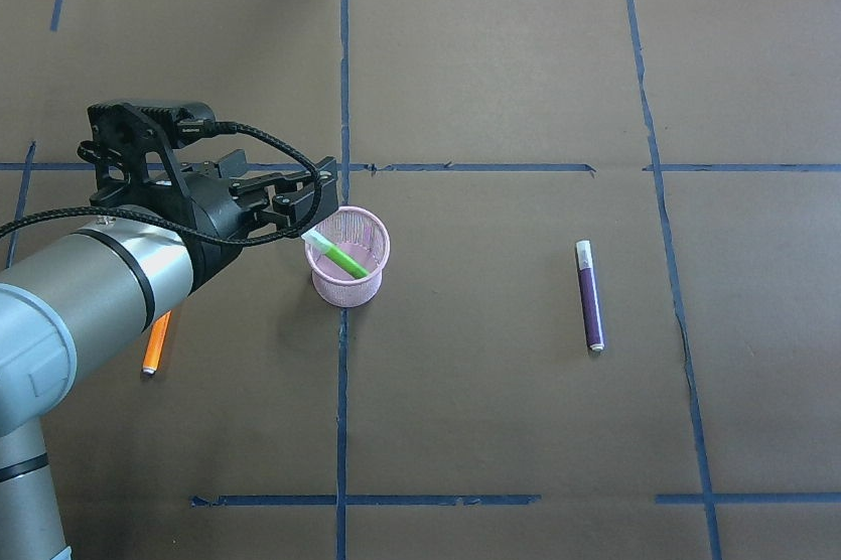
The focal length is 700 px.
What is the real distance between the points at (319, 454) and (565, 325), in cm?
32.1
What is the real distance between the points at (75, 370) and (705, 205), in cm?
78.5
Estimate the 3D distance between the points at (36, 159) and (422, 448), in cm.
59.7
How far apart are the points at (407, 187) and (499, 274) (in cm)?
15.8
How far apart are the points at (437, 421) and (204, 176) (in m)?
0.43
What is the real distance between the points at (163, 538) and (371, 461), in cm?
23.1
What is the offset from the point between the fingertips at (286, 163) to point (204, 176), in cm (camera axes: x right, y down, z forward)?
-4.5, 2.3, -11.3
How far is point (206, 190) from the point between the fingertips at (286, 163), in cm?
13.5
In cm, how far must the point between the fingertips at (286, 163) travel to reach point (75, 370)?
28.2
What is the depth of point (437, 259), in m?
0.86
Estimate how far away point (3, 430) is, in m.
0.36
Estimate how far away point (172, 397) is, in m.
0.79
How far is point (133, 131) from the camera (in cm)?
43.9
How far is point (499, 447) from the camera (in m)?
0.78
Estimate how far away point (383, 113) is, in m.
0.93
